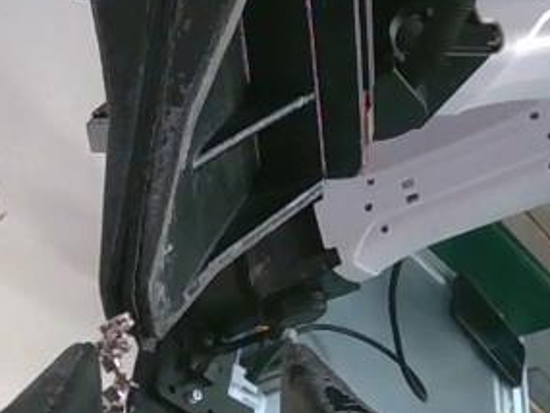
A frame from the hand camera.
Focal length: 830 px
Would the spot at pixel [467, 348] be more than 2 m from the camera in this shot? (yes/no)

No.

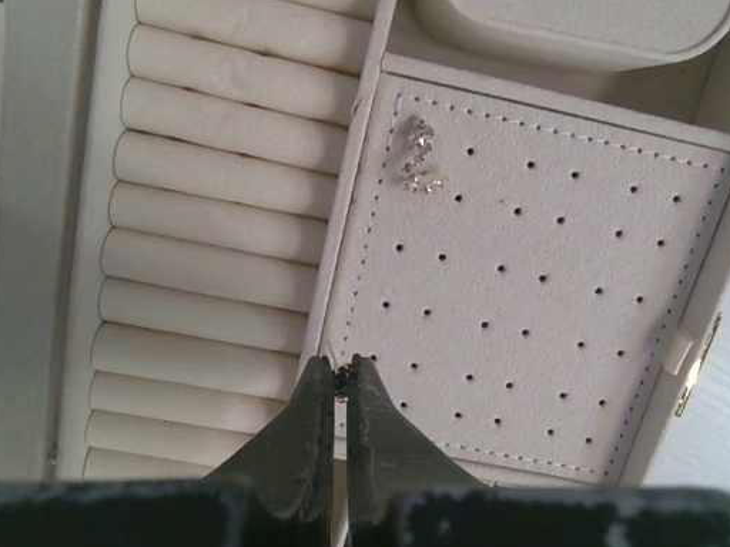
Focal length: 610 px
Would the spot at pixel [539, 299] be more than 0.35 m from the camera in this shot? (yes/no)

No.

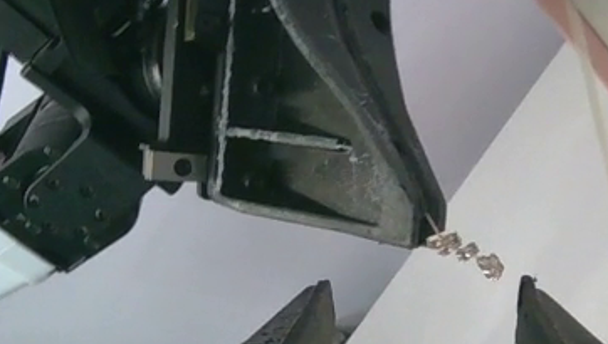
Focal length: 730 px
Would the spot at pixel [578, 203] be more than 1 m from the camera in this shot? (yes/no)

No.

